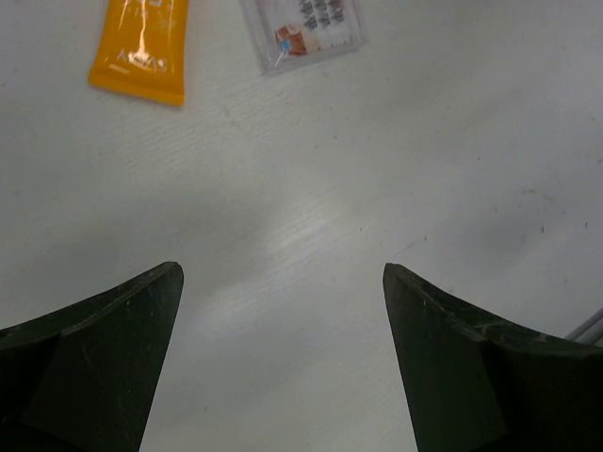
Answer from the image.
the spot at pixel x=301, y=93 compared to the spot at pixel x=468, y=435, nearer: the spot at pixel x=468, y=435
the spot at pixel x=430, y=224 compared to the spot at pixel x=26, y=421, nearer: the spot at pixel x=26, y=421
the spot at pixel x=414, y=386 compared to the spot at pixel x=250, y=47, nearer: the spot at pixel x=414, y=386
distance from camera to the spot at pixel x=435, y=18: 0.25 m
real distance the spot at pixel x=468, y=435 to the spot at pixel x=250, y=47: 0.21 m
